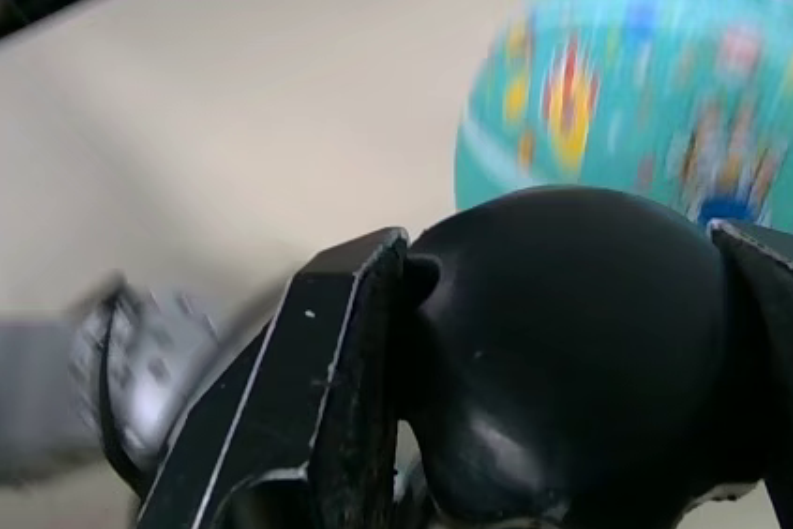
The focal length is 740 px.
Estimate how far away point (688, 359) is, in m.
0.077
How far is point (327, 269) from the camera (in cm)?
8.0
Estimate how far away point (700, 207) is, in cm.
21.3
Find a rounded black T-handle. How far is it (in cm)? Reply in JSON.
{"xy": [576, 385], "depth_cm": 7.4}
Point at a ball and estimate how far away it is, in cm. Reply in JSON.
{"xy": [718, 75], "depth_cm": 21.1}
